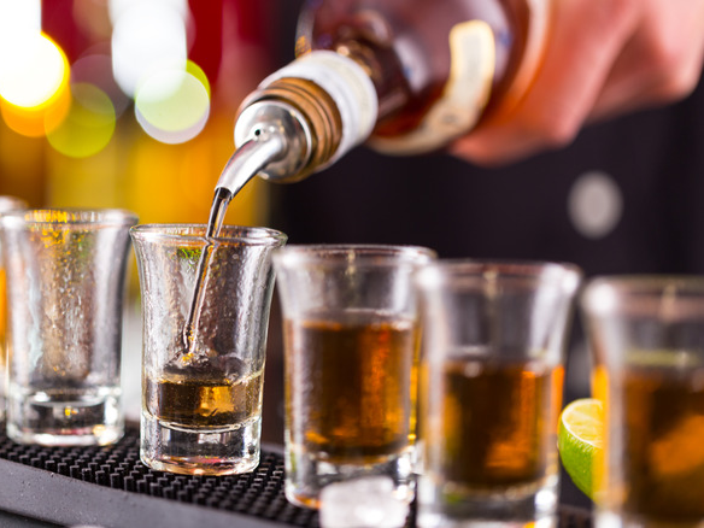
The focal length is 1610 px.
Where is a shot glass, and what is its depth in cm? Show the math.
Pixel: (348, 364)
Endpoints: (317, 506), (353, 246)
Size in the image = sqrt((353 - 317)**2 + (506 - 246)**2) = 262 px
True size ~ 7.0 cm
Depth = focal length * true size / size in the image = 1610 * 7.0 / 262 = 43.0 cm
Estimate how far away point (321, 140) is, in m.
0.485
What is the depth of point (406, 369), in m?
0.436
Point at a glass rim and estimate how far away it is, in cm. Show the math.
Pixel: (199, 234)
Endpoints: (129, 232), (286, 238)
Size in the image = sqrt((286 - 129)**2 + (238 - 232)**2) = 157 px
True size ~ 4.5 cm
Depth = focal length * true size / size in the image = 1610 * 4.5 / 157 = 46.1 cm
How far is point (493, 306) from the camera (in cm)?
39.9
